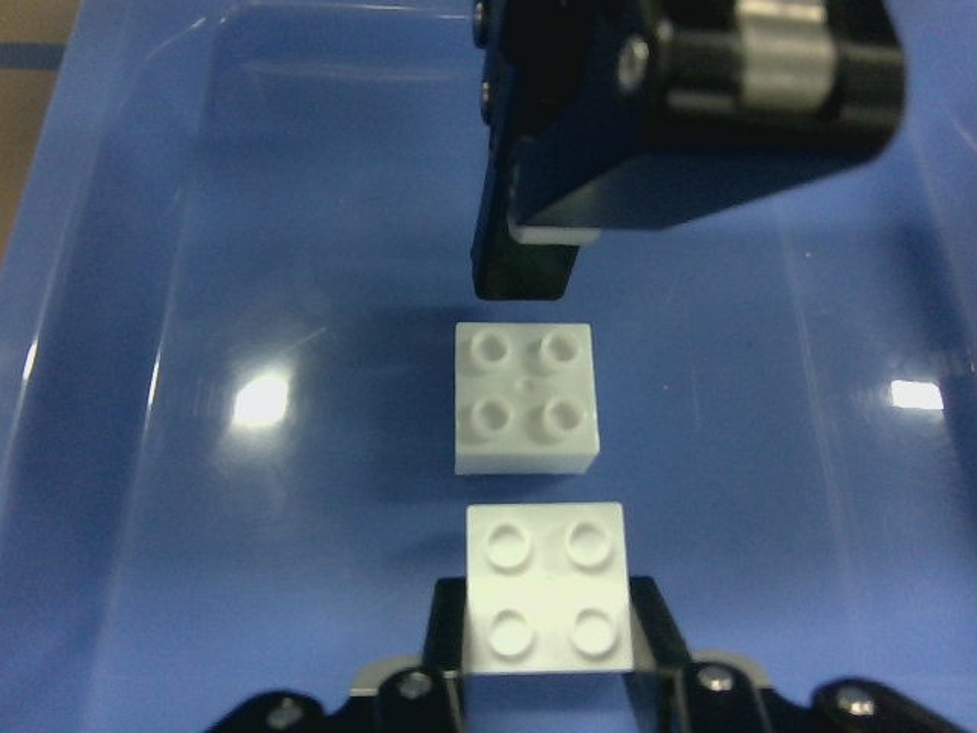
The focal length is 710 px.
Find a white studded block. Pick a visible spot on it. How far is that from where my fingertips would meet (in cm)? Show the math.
Where the fingertips would meet: pixel (543, 622), depth ≈ 16.0 cm
White studded block: pixel (524, 374), depth ≈ 16.1 cm
Ahead = object depth - fingertip depth = 16.1 - 16.0 = 0.1 cm
Right of the fingertips ≈ -0.4 cm
Down from the fingertips ≈ -5.6 cm
Straight-line distance = √(ahead² + right² + down²) = √(0.1² + (-0.4)² + (-5.6)²) = 5.6 cm
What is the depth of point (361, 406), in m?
0.179
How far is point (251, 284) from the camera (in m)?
0.190
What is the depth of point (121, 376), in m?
0.171
